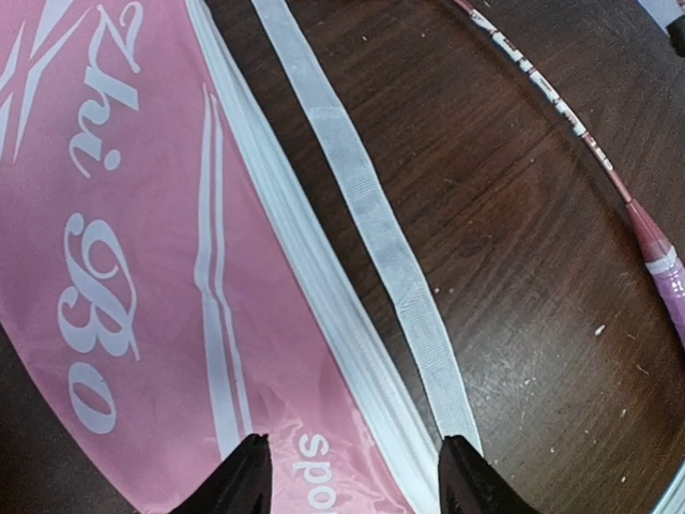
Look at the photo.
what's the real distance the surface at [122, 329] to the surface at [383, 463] 5.4 inches.
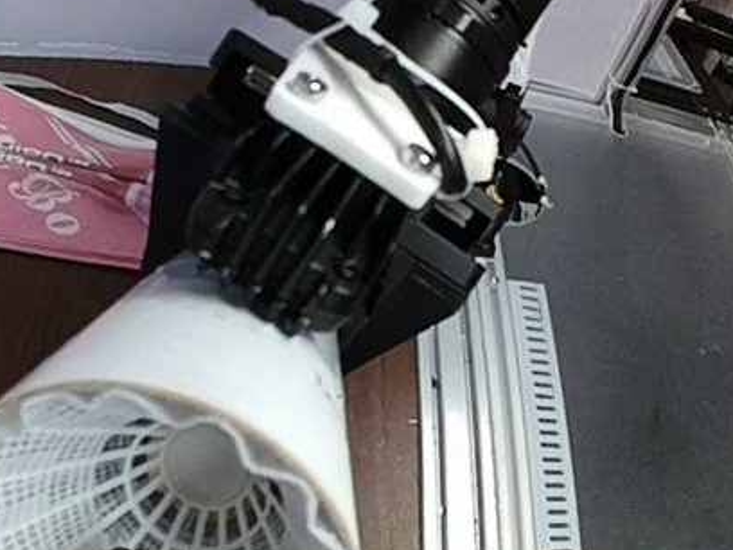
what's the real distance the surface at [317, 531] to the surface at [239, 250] 2.0 inches.
